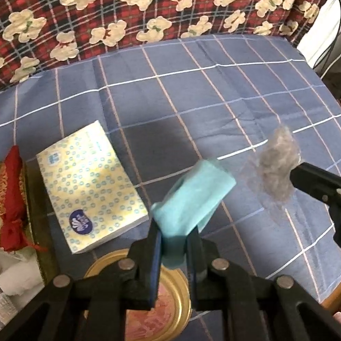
depth of the tissue pack at <91, 187>
Answer in inches.
8.2
distance camera the folded teal cloth at <194, 199>
Answer in inches.
4.3
camera to the red pouch at <12, 200> distance pls
Answer in inches.
7.1
What's the distance to the spot at <296, 224> from the camera position, in inches?
10.7
Which of the spot at <66, 31> and the table at <214, 73> is at the front, depth-wise?
spot at <66, 31>
Compute the depth of the spot at <306, 209> in camera coordinates. Answer in inches.
11.1
